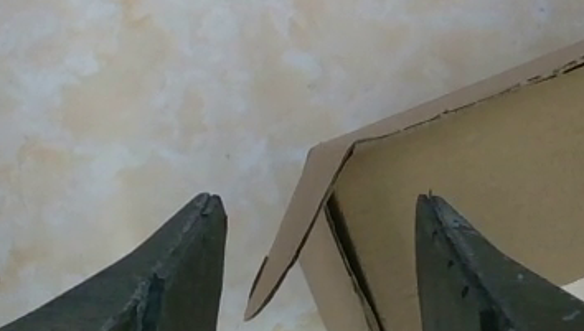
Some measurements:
Which is further into the scene, point (175, 144) or point (147, 323)?
a. point (175, 144)
b. point (147, 323)
a. point (175, 144)
i need the depth for point (482, 191)
a. 210 millimeters
b. 361 millimeters
a. 210 millimeters
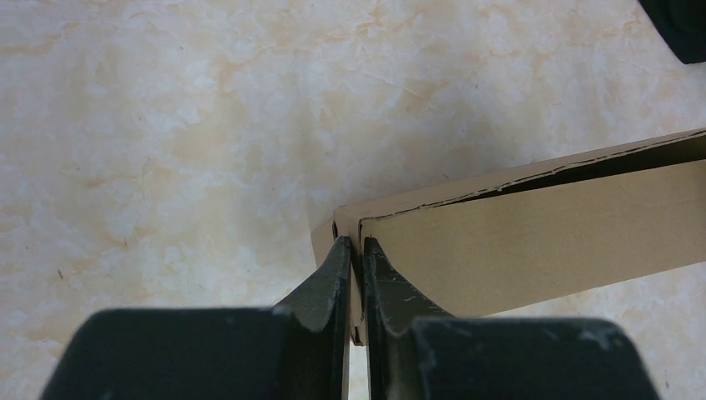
Which is further into the scene, point (450, 282) or point (227, 137)?
a. point (227, 137)
b. point (450, 282)
a. point (227, 137)
i need the depth for point (532, 372)
a. 30 millimeters
b. 57 millimeters
a. 30 millimeters
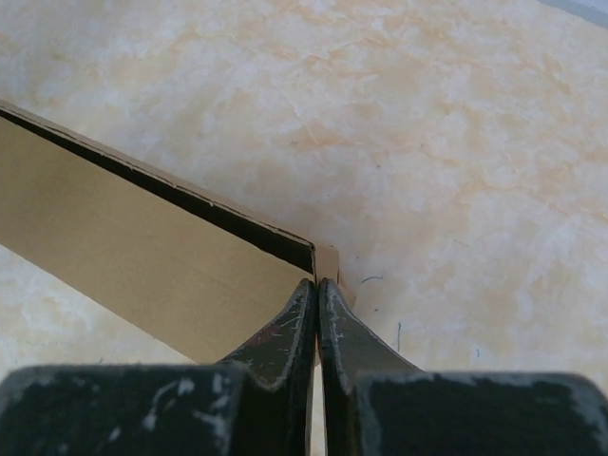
Which is further into the scene, point (273, 113) or point (227, 321)?
a. point (227, 321)
b. point (273, 113)
b. point (273, 113)
i need the depth for point (324, 185)
a. 1755 millimeters
b. 395 millimeters
c. 187 millimeters
d. 833 millimeters
b. 395 millimeters
